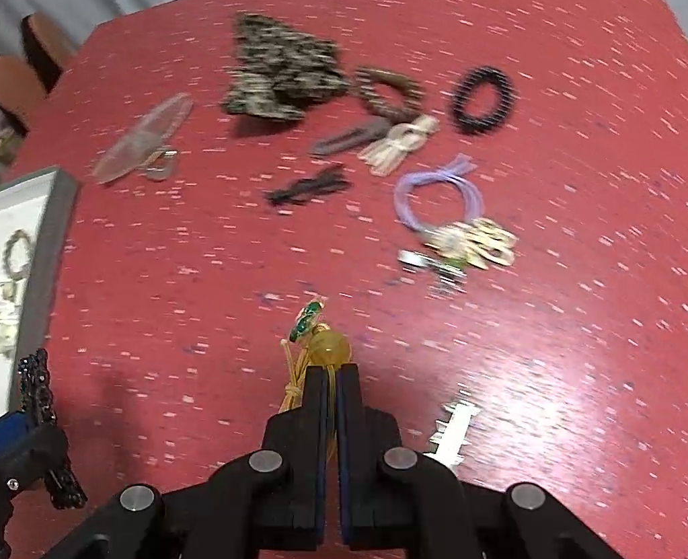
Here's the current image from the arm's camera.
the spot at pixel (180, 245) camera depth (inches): 11
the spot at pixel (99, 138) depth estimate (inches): 14
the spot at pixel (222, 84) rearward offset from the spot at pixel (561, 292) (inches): 5
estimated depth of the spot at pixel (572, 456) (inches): 7
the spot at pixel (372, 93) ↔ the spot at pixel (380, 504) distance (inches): 10
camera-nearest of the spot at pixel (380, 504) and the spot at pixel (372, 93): spot at pixel (380, 504)
